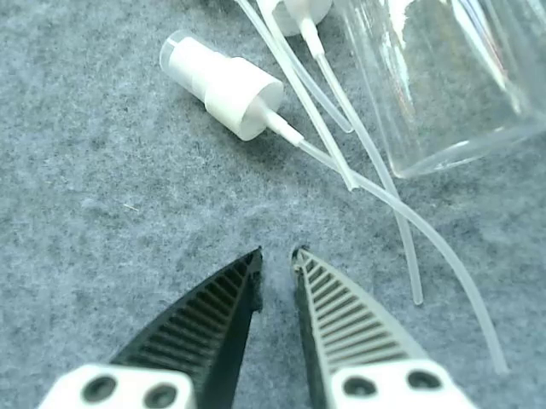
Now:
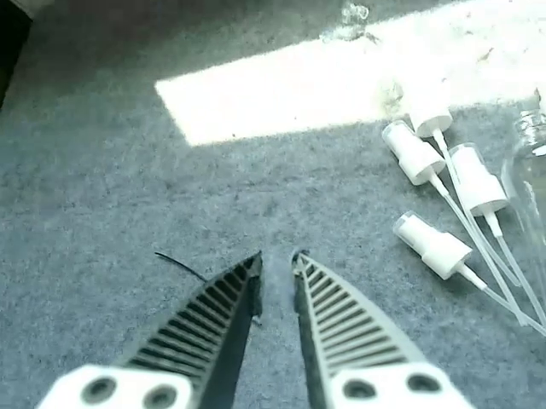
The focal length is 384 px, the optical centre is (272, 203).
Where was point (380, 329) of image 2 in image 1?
on the gripper
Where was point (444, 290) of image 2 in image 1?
[251, 161]
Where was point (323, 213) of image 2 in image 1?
[66, 61]
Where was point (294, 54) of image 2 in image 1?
out of view
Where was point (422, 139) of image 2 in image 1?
out of view
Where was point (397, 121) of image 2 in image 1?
out of view
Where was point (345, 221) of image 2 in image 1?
[100, 71]
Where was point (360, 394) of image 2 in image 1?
on the gripper
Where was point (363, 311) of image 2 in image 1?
on the gripper
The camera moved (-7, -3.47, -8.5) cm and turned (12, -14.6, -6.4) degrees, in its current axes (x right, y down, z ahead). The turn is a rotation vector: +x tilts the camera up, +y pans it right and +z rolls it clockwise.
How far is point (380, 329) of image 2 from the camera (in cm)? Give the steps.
In image 1: it moves with the camera, so can't triangulate
Depth ~ 9.0 cm
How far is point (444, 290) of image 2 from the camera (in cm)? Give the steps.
In image 1: (251, 161)
Lens distortion: small
With the camera's turn undone = (251, 161) rotated by (-12, 14.6, 6.4) degrees = (350, 245)
Disparity in x = 350 - 444 = -94 px
Pixels from centre = 350 - 272 = 78 px
Depth = (focal length * move right - pixels from centre * move ahead) / disparity = (384 * (-7) - 78 * (-8.5)) / (-94) = (-2688 - (-663)) / (-94) = -2025 / (-94) = 21.5 cm
